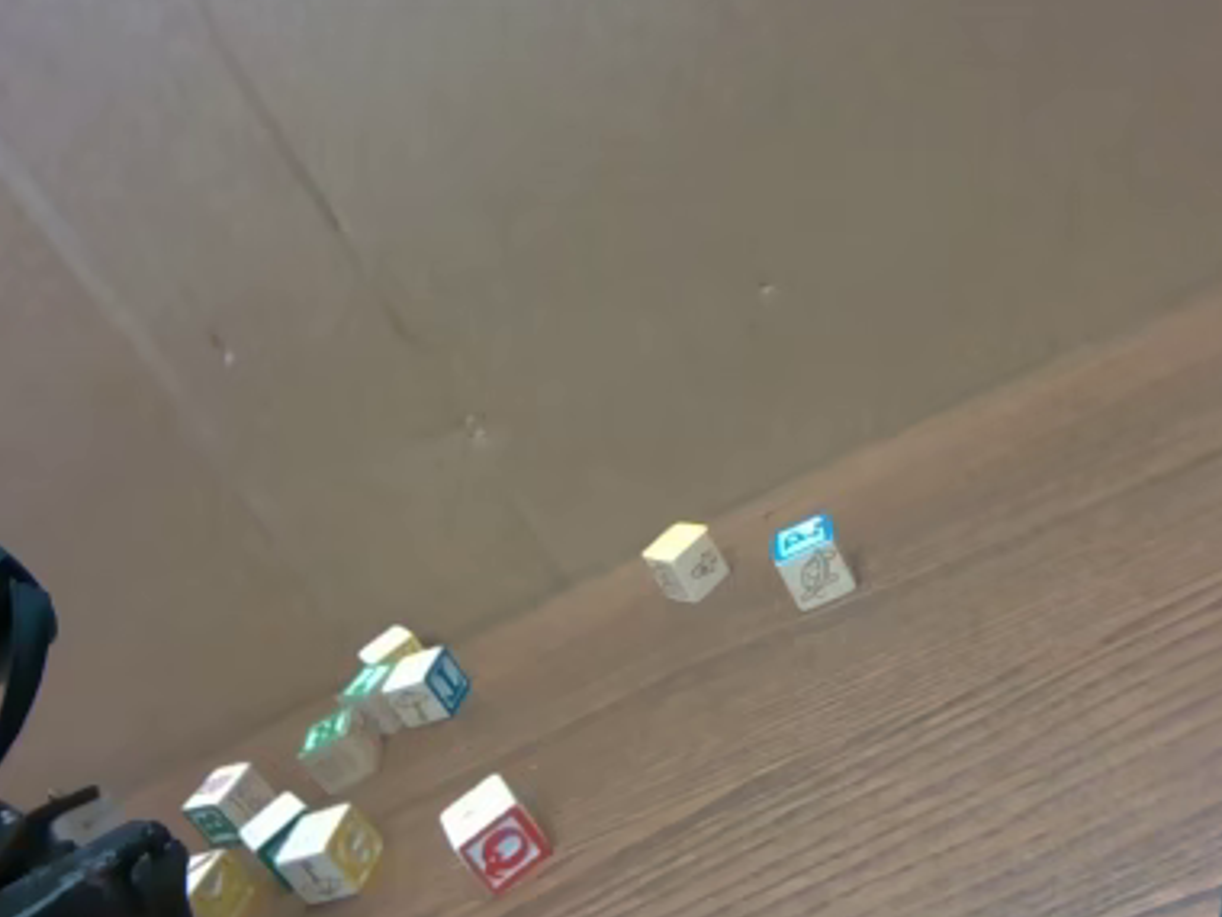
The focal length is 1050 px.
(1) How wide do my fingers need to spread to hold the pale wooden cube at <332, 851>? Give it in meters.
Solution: 0.043 m or so.
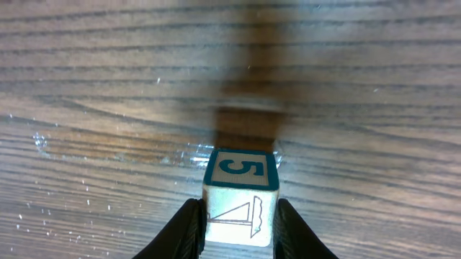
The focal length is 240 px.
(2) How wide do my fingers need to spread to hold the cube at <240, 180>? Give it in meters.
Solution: 0.028 m or so.
